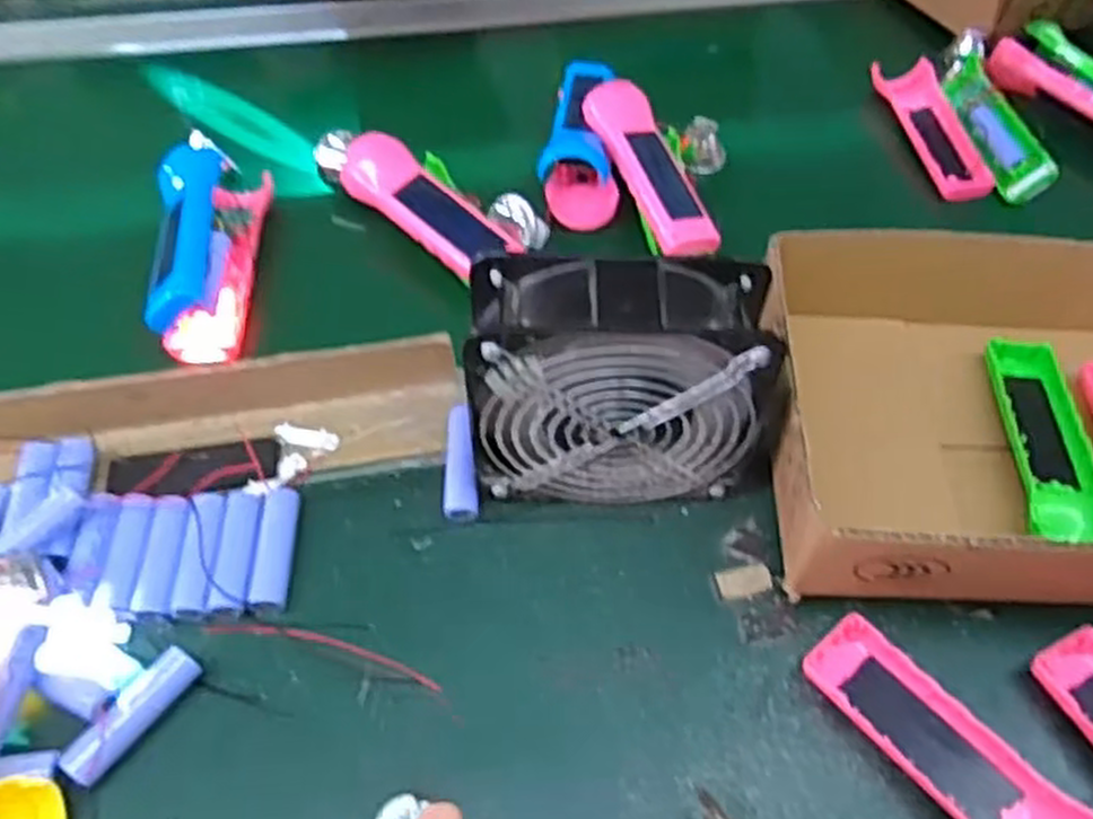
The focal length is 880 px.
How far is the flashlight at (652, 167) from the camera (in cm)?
64.4
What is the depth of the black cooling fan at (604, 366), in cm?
46.7
